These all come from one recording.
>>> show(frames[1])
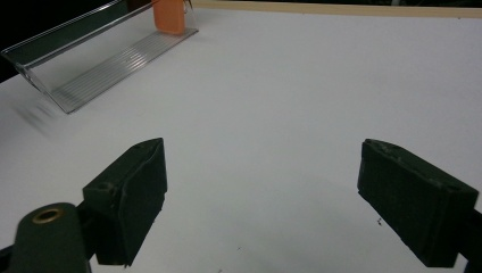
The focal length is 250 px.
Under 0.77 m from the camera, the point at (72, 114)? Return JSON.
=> {"result": true}
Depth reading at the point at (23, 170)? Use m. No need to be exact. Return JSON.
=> {"result_m": 0.26}
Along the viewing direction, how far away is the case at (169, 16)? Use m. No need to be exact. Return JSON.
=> {"result_m": 0.41}
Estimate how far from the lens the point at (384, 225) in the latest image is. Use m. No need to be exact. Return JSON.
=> {"result_m": 0.15}
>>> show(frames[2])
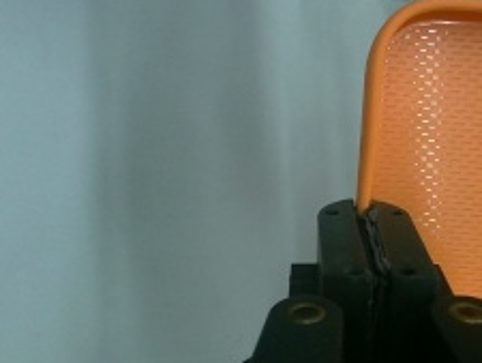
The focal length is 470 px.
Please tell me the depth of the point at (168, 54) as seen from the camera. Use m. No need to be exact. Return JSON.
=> {"result_m": 0.18}
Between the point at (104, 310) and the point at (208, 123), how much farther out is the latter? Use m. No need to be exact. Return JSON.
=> {"result_m": 0.03}
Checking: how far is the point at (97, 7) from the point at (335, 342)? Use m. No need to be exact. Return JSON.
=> {"result_m": 0.15}
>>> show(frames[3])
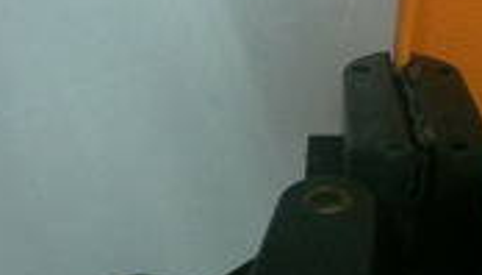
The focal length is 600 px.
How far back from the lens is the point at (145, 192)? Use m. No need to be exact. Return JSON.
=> {"result_m": 0.15}
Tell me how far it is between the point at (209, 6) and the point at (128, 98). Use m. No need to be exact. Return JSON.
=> {"result_m": 0.03}
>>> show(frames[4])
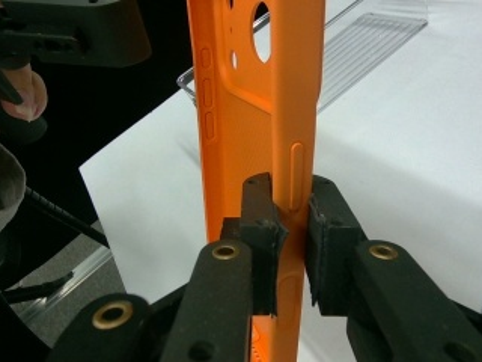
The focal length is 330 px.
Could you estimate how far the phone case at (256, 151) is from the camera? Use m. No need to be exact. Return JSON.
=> {"result_m": 0.10}
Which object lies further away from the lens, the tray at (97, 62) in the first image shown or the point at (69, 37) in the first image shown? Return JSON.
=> {"result": "tray at (97, 62) in the first image shown"}
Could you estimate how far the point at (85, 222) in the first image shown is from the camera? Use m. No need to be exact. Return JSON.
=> {"result_m": 0.06}
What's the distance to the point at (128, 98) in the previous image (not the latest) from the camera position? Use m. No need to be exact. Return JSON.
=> {"result_m": 0.15}
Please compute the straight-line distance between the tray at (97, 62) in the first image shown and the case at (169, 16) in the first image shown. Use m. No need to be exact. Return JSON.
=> {"result_m": 0.15}
